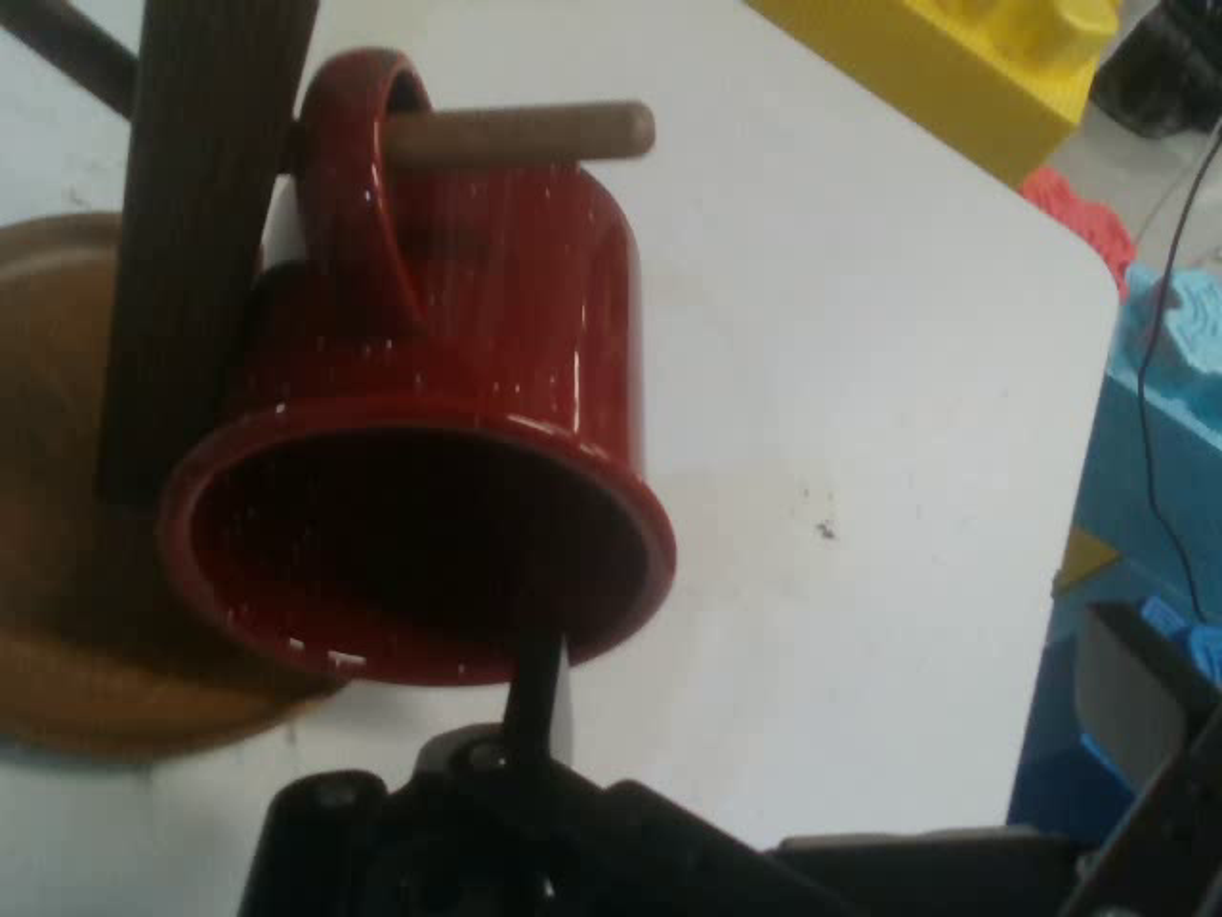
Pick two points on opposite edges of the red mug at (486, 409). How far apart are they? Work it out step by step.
Actual size ≈ 7.9 cm
Edge pixels: (250, 325), (640, 465)
Apparent size = √((640 − 250)² + (465 − 325)²) = 414 px
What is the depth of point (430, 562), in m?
0.287
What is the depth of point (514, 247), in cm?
22.4
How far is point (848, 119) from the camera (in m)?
0.505
